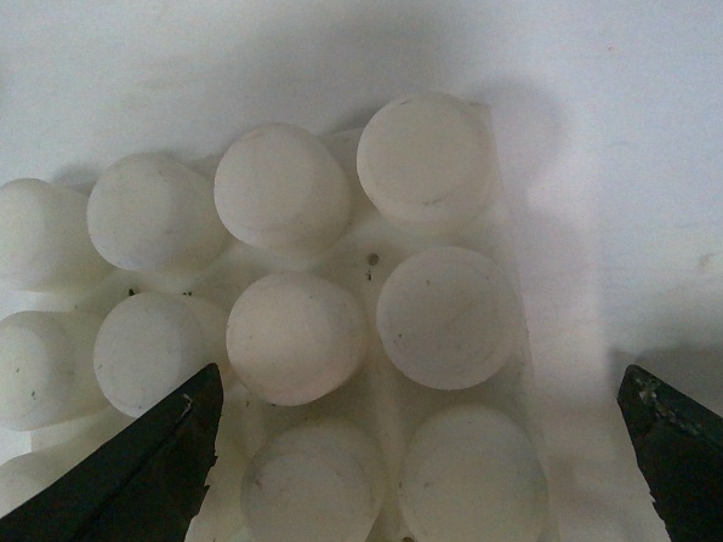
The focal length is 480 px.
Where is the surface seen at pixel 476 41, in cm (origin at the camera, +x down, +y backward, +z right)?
(-5.7, -11.9, 2.9)

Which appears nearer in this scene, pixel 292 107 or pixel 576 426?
pixel 576 426

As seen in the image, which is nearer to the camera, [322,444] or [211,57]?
[322,444]

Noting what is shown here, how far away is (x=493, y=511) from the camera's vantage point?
0.08 m

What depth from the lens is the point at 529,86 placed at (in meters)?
0.12

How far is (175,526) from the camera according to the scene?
0.08 meters

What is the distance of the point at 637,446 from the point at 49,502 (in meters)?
0.10

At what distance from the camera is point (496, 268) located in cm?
9.0

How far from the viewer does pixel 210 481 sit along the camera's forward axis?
0.10m

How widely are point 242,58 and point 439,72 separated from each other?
0.181ft

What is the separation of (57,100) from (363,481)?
14.2cm

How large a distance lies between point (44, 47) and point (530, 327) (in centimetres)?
16.4

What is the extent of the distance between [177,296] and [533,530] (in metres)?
0.09

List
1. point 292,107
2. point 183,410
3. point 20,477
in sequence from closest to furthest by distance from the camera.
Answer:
point 183,410, point 20,477, point 292,107

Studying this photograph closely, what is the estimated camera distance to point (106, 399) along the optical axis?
114mm

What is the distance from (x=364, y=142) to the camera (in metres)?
0.10

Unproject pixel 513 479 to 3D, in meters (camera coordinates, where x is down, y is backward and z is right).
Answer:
(0.037, -0.085, 0.027)

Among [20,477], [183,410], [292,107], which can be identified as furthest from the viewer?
[292,107]

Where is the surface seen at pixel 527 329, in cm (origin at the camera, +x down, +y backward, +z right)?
(1.4, -11.2, 3.9)

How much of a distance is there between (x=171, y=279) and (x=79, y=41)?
0.09 m

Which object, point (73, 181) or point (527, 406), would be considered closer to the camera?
point (527, 406)

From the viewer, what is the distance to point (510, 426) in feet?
0.29

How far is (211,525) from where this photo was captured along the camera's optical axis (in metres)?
0.10
